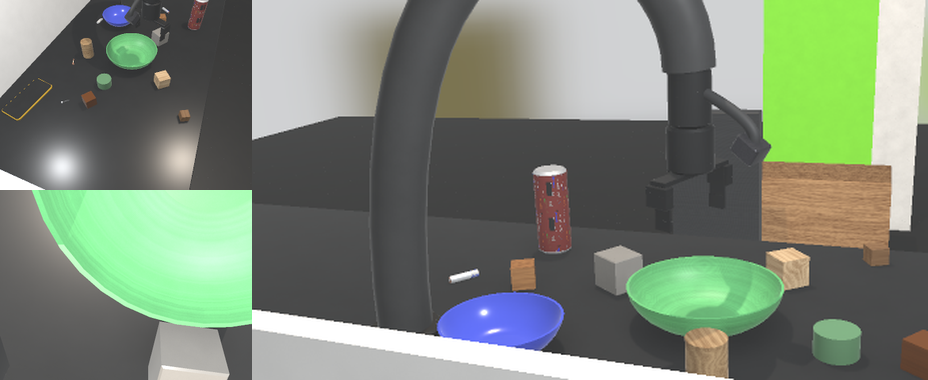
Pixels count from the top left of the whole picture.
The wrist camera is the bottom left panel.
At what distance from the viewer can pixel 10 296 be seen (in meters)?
0.251

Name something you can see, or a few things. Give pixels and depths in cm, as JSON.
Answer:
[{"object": "bowl", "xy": [191, 229], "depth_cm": 20.9}, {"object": "block", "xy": [186, 371], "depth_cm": 21.5}]

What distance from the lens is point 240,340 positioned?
0.857 ft

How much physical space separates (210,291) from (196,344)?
5.0 centimetres

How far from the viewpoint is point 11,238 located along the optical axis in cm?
22.5

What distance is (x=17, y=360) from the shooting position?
28.7 centimetres

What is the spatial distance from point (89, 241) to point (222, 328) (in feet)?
0.432

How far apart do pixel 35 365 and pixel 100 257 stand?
0.144 metres

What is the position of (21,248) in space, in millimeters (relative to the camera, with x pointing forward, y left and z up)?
(229, 71, 24)

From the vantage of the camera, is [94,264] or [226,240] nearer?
[94,264]

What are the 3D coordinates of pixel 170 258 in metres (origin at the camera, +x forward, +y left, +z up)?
(0.209, -0.028, 0.017)

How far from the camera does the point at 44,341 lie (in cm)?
27.3

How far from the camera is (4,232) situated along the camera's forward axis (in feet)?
0.733

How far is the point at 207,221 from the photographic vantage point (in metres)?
0.205

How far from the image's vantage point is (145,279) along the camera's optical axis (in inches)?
7.99

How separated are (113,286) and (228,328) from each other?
0.376 feet
